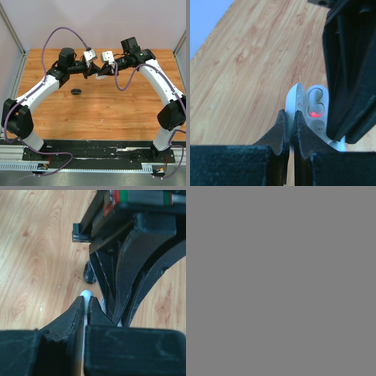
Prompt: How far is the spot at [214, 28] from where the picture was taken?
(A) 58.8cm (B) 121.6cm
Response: A

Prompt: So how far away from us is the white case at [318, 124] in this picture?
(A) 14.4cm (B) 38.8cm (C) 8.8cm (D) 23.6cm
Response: A

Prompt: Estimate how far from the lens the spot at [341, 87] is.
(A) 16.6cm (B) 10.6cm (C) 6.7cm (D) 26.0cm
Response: B

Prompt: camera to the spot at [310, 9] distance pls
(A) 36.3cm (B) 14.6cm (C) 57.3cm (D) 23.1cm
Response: C

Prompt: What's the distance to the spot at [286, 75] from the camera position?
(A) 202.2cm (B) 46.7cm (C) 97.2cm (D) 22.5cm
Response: B

